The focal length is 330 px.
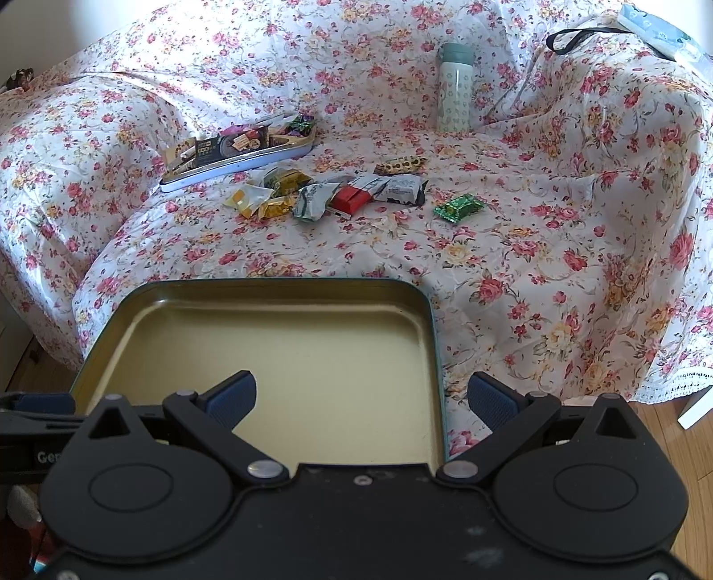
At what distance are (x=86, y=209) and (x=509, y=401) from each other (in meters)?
0.62

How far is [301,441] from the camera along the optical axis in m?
0.21

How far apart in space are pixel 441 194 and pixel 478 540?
39.2 cm

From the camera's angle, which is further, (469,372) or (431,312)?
(469,372)

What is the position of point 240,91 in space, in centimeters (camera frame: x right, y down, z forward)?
(-26.9, -43.0, 58.2)

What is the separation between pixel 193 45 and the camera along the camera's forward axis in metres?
0.45

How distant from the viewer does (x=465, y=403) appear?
0.810 ft

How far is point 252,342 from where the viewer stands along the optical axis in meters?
0.28

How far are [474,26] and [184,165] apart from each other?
59.4 centimetres

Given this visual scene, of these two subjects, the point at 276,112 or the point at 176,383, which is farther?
the point at 276,112

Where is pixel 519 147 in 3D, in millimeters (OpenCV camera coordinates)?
(257, -242, 476)

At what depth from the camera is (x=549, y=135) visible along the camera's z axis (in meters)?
0.38

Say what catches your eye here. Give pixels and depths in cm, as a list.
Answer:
- shallower oblong silver tin (241, 162): 50.5 cm
- tray (435, 330): 23.9 cm
- floral-covered sofa (556, 277): 27.8 cm

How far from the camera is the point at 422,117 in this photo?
62.0 centimetres

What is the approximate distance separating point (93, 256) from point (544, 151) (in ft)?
2.47

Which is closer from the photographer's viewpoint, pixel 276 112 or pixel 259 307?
pixel 259 307

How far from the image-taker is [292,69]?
534 mm

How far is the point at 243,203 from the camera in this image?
0.41m
